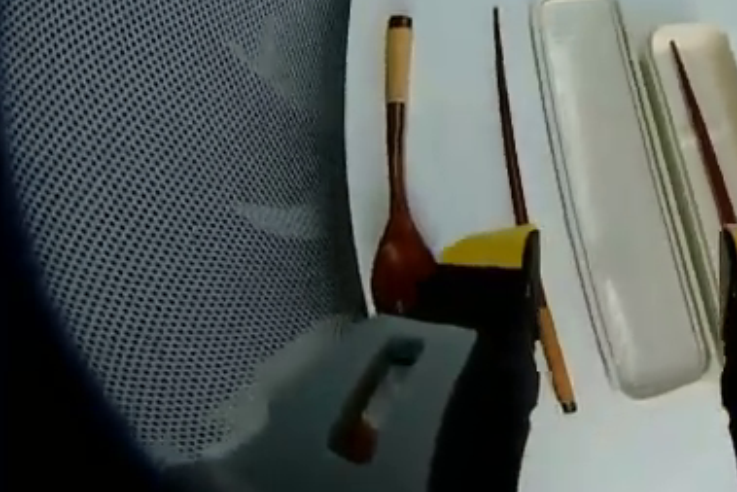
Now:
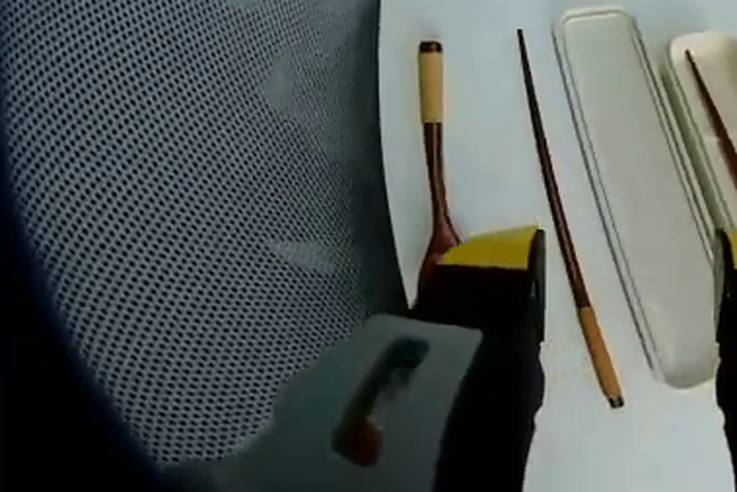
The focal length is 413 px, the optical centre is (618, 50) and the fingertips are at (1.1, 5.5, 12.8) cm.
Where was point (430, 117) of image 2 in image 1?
[394, 96]
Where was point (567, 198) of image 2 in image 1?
[530, 190]
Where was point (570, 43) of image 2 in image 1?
[547, 25]
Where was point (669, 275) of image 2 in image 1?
[633, 277]
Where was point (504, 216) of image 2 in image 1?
[464, 205]
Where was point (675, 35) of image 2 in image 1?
[660, 24]
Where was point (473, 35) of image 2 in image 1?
[449, 10]
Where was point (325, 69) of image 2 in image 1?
[303, 36]
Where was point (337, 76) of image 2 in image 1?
[314, 44]
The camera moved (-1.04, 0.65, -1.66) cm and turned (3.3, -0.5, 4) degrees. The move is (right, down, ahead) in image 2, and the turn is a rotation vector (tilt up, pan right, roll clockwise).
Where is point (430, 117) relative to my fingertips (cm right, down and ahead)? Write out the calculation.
In image 1: (394, 96)
Lens distortion: too large to triangulate
Depth ≈ 21.8 cm
Right of the camera ≈ -10.8 cm
Down from the camera ≈ 3.9 cm
From the fingertips = (right, down, depth) - fingertips = (-10.8, 3.9, 21.8) - (1.1, 5.5, 12.8) = (-11.9, -1.6, 9.0) cm
Between the fingers? no
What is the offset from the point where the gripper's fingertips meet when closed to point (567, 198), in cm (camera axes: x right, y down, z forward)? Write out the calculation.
In image 1: (530, 190)
Lens distortion: small
With the camera's turn undone = (530, 190) rotated by (-3.3, 0.5, -4) degrees = (543, 223)
Shift in y = 223 - 198 = 25 px
Pixels from centre = 223 - 50 = 173 px
Depth = (focal length * move down - pixels from centre * move ahead) / shift = (413 * 0.65 - 173 * (-1.66)) / 25 = (268.45 - (-287.18)) / 25 = 555.63 / 25 = 22.2 cm
Right of the camera ≈ -2.9 cm
Down from the camera ≈ 8.4 cm
From the fingertips = (right, down, depth) - fingertips = (-2.9, 8.4, 22.2) - (1.1, 5.5, 12.8) = (-4.0, 2.9, 9.4) cm
Between the fingers? no
